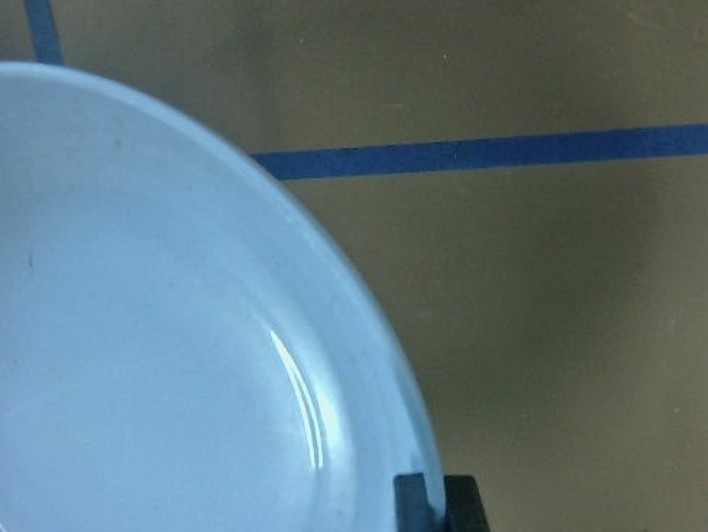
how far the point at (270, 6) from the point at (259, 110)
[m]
0.034 m.
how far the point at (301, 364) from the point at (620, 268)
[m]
0.119 m.
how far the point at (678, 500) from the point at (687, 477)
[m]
0.011 m.
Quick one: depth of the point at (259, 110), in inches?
9.3 in.
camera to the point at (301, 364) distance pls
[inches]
7.4 in.
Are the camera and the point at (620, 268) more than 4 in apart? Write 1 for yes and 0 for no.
1
